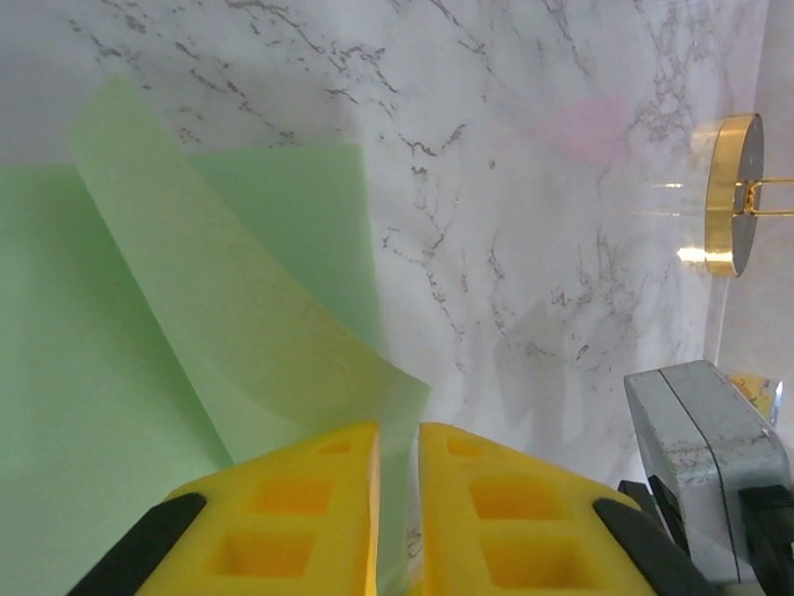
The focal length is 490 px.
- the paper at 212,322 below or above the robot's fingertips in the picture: above
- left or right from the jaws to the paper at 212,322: left
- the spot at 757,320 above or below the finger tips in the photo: above
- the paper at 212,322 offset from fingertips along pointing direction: 0.4 inches
